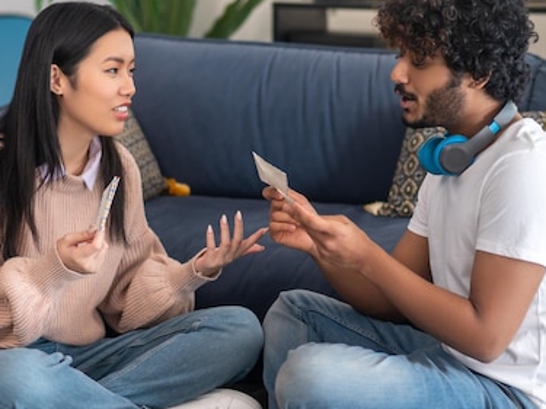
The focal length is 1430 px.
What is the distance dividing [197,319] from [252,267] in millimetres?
360

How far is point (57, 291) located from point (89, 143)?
36cm

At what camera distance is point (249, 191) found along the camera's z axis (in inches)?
146

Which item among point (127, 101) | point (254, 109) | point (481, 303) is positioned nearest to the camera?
point (481, 303)

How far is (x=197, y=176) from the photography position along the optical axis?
3.74 meters

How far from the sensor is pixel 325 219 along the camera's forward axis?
2.30 metres

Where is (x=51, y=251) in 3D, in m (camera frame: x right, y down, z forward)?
(-0.38, 0.08, 2.46)

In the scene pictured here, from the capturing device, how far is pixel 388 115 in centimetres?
360

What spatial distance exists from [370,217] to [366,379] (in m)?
1.08

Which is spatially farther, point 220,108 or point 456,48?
point 220,108

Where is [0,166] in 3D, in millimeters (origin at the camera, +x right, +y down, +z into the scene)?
(-500, -70, 2615)

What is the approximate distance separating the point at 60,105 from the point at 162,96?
110 cm

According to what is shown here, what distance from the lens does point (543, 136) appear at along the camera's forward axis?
2339 millimetres

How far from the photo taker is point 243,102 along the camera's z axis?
373 cm

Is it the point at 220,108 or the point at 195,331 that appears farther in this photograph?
the point at 220,108

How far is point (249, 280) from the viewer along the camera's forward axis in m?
3.06

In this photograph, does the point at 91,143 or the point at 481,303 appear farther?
the point at 91,143

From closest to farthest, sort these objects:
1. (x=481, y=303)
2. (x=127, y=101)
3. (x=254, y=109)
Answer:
1. (x=481, y=303)
2. (x=127, y=101)
3. (x=254, y=109)

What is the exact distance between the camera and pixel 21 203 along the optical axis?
260cm

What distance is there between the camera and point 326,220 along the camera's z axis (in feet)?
7.49

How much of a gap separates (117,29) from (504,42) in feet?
2.51

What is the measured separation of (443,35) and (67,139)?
0.78m

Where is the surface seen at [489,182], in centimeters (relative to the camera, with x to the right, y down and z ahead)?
(35, -3, 229)
